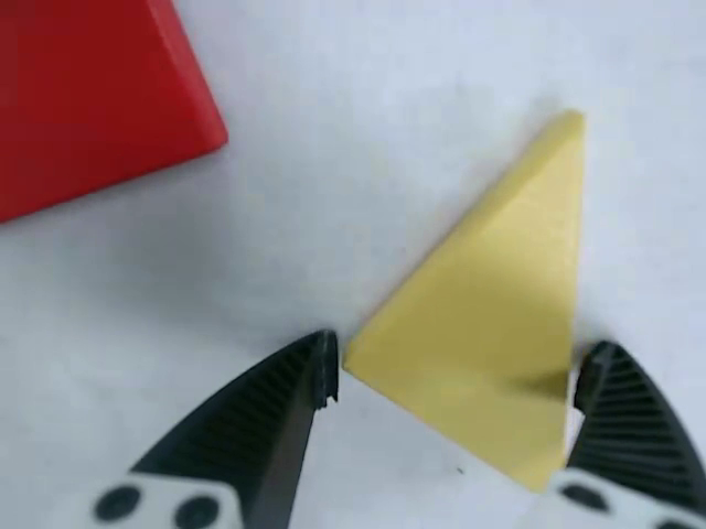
Depth-wise, which is further back, the spot at pixel (17, 95) or the yellow triangle near (498, 319)?
Options: the spot at pixel (17, 95) | the yellow triangle near (498, 319)
the yellow triangle near (498, 319)
Please tell me the depth of the spot at pixel (598, 111) as seen from the camera.
Options: 3.9 in | 2.2 in
3.9 in
farther from camera: the spot at pixel (389, 476) than the spot at pixel (171, 270)?
Options: No | Yes
Yes
The spot at pixel (72, 123) — depth?
Options: 7.0 in | 3.8 in | 2.1 in
3.8 in
